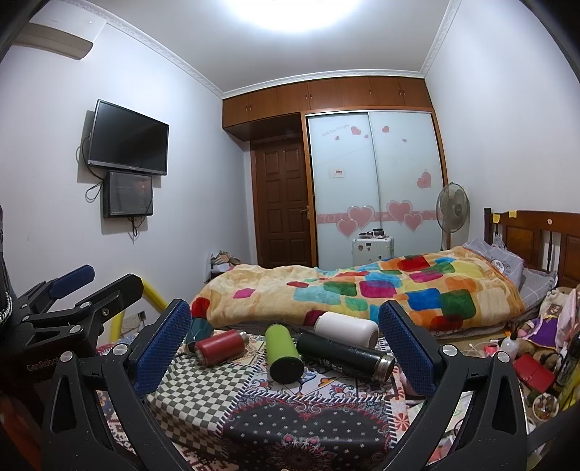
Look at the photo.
| more distant of the spot at pixel [214, 82] / the spot at pixel [445, 324] | The spot at pixel [214, 82] |
| more distant of the spot at pixel [186, 237] / the spot at pixel [327, 151] | The spot at pixel [327, 151] |
| more distant of the spot at pixel [204, 341] / the spot at pixel [382, 241] | The spot at pixel [382, 241] |
| the spot at pixel [382, 241] → the spot at pixel [214, 82] length | 2.53 m |
| the spot at pixel [453, 174] distance to camera | 1.70 m |
| the spot at pixel [453, 174] ↔ the spot at pixel [186, 237] distance | 2.66 m |
